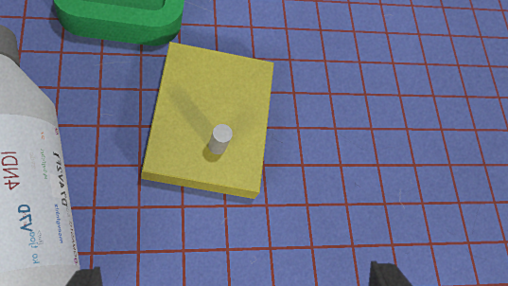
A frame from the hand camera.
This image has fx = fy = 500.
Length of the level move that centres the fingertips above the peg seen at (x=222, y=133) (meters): 0.065
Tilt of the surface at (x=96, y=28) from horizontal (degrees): 90
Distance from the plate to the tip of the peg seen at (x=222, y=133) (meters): 0.015
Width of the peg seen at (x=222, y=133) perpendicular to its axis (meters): 0.008
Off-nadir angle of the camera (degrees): 24
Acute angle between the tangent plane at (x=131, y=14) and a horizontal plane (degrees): 0
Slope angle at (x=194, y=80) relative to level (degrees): 0
